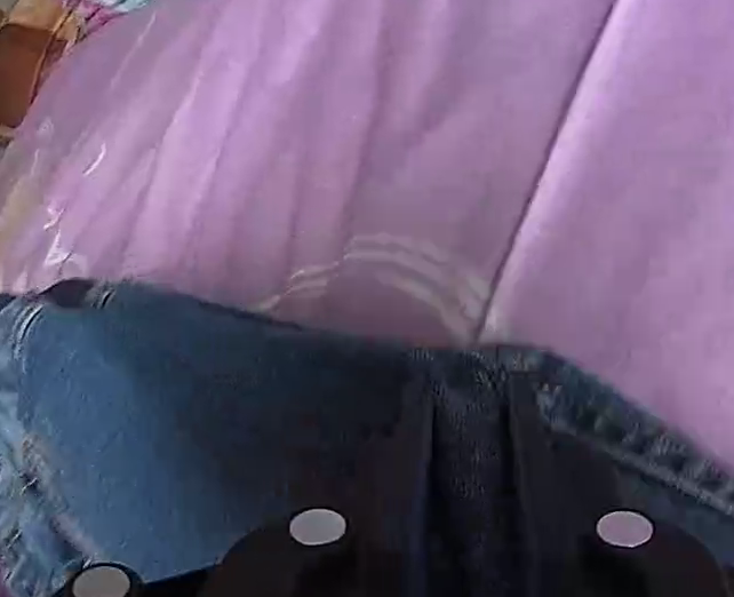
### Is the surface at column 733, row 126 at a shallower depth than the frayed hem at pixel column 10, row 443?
yes

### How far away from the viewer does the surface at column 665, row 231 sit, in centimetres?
I'd say 14.7 centimetres.

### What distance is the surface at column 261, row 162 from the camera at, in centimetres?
The surface at column 261, row 162 sits about 29.4 centimetres away.

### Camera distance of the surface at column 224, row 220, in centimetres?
Close to 29.0 centimetres.

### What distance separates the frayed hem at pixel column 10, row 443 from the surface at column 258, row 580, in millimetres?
Roughly 197 millimetres in a straight line.

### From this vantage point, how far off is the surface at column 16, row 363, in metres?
It's 0.221 metres away.

